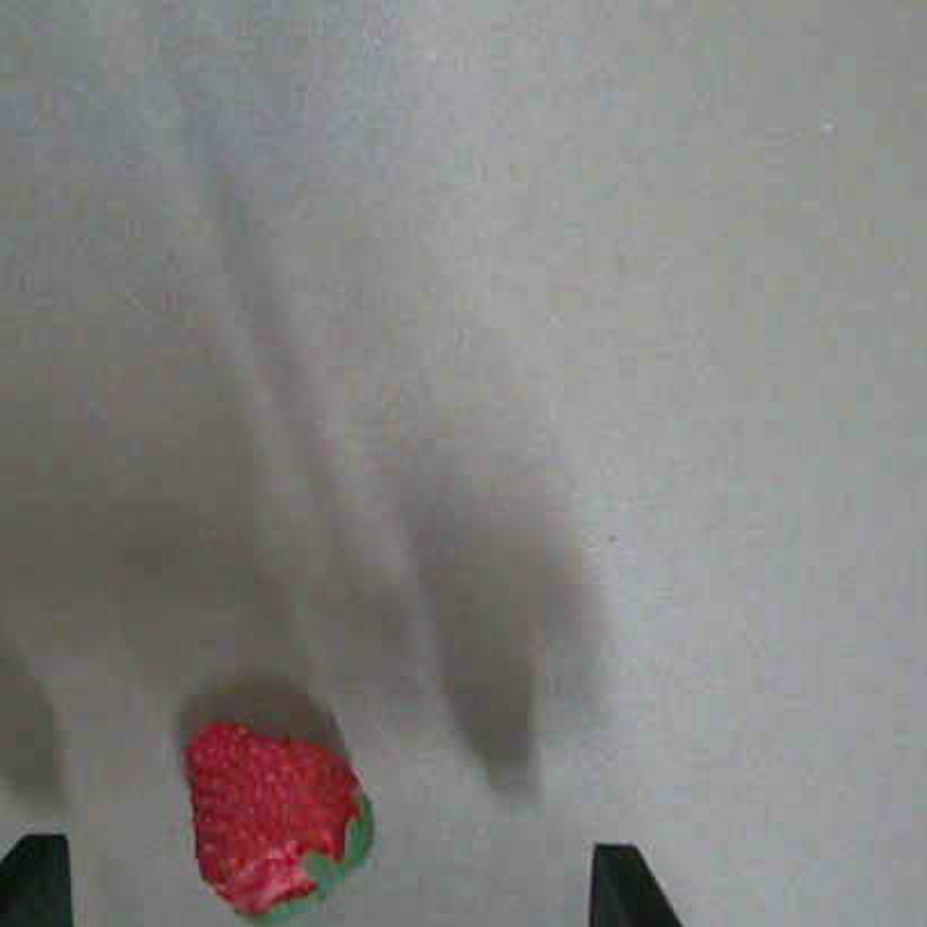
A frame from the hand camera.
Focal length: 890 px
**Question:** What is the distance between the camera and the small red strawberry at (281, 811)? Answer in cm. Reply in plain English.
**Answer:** The small red strawberry at (281, 811) sits about 15 cm away.

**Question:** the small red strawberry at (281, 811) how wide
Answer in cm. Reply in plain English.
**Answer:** Around 3 cm, I'd say.

